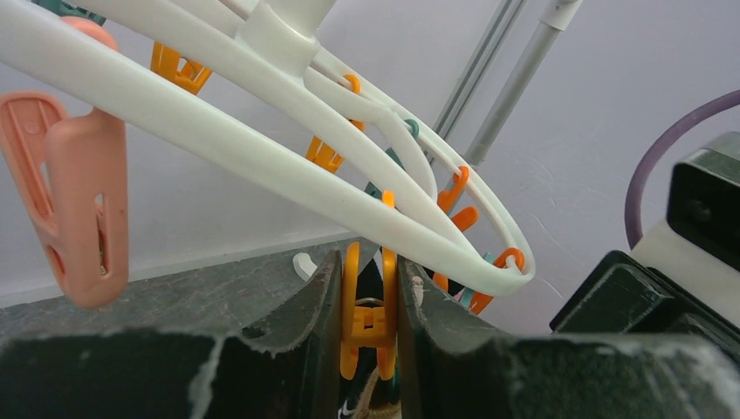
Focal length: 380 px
In the photo, the pink clothespin at (78, 205) is found to the left of the gripper.
Straight-line range from the fingertips to the orange clothespin at (368, 323): 0.033 metres.
The distance from the camera to the pink clothespin at (78, 205) is 0.102 metres.
